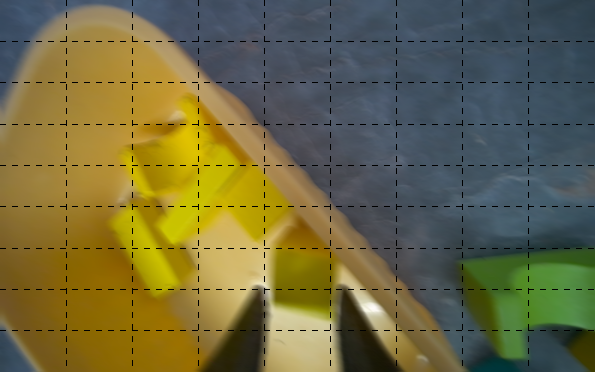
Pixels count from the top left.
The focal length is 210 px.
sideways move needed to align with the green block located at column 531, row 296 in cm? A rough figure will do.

Right: 11 cm

